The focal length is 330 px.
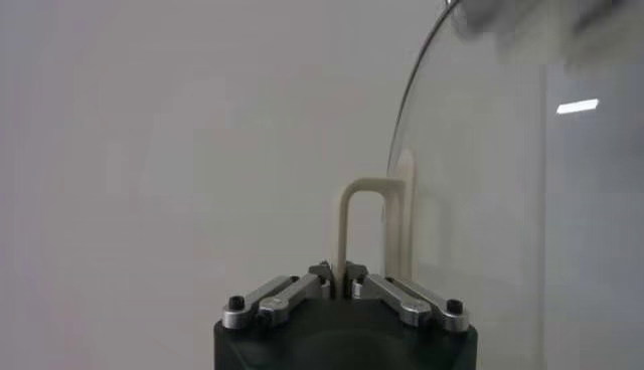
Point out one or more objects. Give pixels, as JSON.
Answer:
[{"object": "cream bar handle", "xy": [340, 226]}, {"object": "glass", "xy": [484, 202]}]

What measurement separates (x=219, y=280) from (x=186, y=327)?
0.359ft

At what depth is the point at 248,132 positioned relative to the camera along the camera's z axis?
58.5cm

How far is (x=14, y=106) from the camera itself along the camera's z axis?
0.637 metres

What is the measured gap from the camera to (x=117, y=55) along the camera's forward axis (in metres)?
0.610

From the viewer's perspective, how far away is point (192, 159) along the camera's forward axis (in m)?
0.602

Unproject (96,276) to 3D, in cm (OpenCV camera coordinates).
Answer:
(-43.8, 17.4, 63.0)

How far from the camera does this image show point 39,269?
2.104 feet

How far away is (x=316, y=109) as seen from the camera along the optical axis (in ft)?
1.871

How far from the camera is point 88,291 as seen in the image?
2.074 feet

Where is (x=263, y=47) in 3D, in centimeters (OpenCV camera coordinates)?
(-10.7, -24.4, 58.0)

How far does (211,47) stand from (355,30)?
0.846 feet

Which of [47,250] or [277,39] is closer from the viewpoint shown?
[277,39]

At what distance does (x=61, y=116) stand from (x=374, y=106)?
23.33 inches

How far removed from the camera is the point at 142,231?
2.031 ft

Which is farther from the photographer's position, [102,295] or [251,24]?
[102,295]

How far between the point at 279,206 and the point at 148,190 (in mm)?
251
